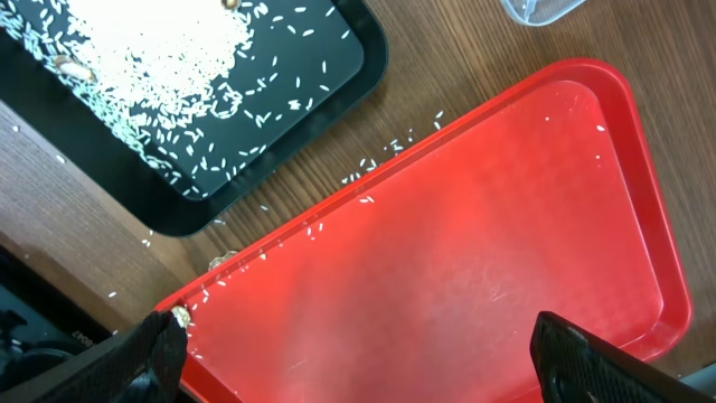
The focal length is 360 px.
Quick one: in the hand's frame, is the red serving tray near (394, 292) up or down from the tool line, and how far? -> 13cm down
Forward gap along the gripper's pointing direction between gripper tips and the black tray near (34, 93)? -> 15cm
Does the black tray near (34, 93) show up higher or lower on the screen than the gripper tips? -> Higher
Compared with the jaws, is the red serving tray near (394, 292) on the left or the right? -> Right
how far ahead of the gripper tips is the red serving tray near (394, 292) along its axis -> 17cm
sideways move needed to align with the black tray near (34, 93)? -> 19cm to the left
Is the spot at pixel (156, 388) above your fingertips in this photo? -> No
